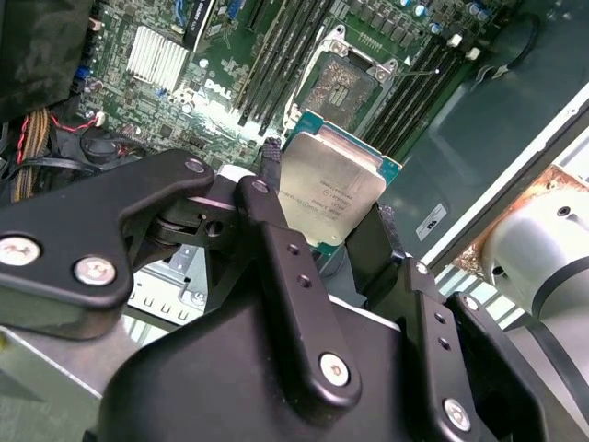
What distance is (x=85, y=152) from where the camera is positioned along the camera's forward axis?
360mm

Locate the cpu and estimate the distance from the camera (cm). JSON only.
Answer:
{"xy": [331, 189], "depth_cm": 14.8}

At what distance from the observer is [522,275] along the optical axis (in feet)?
1.253

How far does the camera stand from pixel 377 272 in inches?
5.20

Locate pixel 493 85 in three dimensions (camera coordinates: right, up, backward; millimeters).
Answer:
(161, 107, -290)

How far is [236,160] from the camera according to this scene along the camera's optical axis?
379 mm

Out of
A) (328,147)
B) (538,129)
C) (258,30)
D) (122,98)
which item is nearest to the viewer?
(328,147)

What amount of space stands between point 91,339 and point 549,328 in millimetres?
373

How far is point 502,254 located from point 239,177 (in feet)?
1.264

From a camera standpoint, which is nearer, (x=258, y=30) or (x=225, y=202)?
(x=225, y=202)

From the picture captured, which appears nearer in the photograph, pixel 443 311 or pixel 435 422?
pixel 435 422

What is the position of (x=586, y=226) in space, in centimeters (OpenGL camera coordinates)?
(29.6, -0.8, -36.4)

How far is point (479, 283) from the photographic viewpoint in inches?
18.98

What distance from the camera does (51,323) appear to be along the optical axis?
0.057 m

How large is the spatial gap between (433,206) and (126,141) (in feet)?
0.973

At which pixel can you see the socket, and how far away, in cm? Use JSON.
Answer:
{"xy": [342, 87], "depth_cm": 33.5}

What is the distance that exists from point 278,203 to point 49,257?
0.061 m

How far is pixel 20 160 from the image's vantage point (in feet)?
0.958

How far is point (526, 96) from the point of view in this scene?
0.785ft
